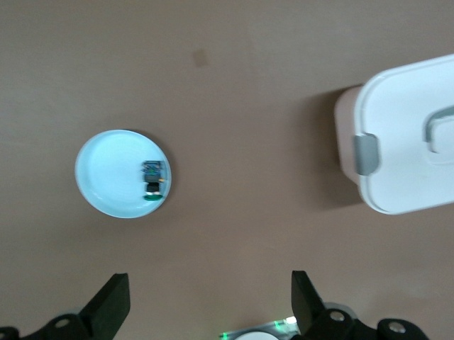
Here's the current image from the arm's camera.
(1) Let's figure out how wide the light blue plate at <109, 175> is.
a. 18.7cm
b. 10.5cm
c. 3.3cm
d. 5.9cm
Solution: a
